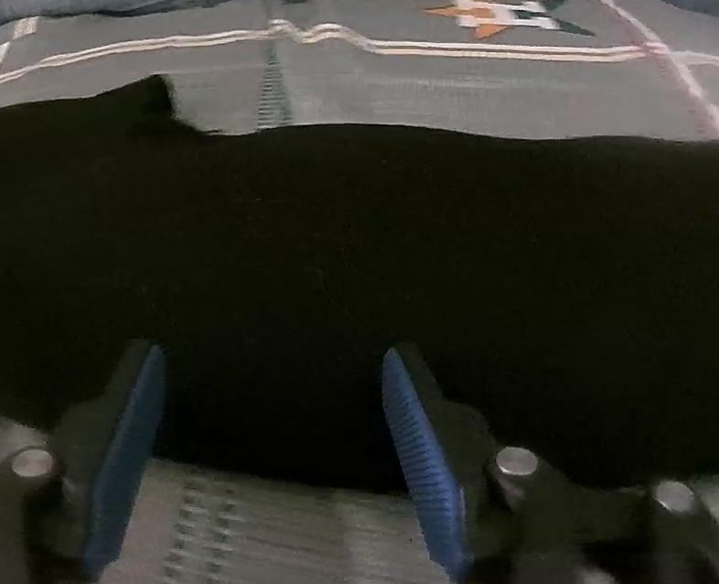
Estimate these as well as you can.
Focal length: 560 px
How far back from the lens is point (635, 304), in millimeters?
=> about 136 millimeters
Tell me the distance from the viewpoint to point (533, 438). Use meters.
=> about 0.126 meters
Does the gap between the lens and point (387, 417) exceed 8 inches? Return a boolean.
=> false
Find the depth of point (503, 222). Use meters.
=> about 0.151 meters
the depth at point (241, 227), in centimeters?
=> about 15.5 centimeters
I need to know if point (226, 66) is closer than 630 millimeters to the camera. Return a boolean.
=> true
